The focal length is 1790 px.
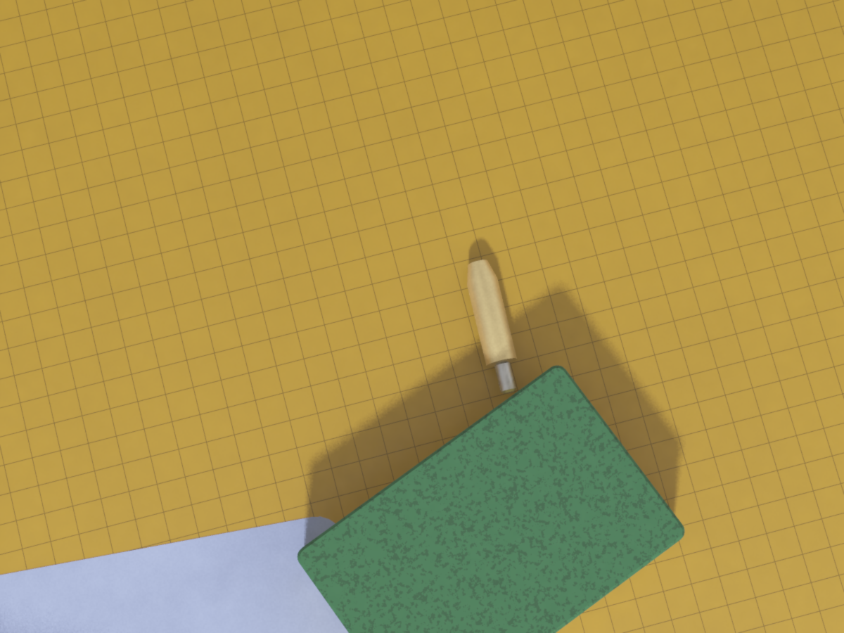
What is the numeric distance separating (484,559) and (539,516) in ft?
0.076

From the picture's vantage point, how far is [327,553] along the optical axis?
58.8 cm

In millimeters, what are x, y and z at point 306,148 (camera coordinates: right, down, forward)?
(-42, -61, 648)

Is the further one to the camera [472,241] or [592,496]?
[472,241]

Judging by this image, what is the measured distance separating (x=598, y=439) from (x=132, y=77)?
21.6cm

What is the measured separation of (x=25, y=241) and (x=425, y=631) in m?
0.202

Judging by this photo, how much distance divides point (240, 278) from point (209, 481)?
0.073m

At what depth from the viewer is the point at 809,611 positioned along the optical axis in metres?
0.616

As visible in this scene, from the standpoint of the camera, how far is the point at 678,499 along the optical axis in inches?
24.54

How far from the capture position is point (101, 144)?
0.648 meters

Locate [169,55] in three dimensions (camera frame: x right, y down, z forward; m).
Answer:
(-0.092, -0.095, 0.655)

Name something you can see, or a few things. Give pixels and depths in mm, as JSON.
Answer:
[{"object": "sponge", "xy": [498, 525], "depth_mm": 590}]

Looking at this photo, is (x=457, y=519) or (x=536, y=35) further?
(x=536, y=35)

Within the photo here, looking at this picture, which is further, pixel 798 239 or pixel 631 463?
pixel 798 239

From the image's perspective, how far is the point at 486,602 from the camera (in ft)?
1.920

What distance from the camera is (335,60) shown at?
0.655m

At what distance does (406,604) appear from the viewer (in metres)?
0.585

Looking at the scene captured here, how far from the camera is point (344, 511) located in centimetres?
62.2
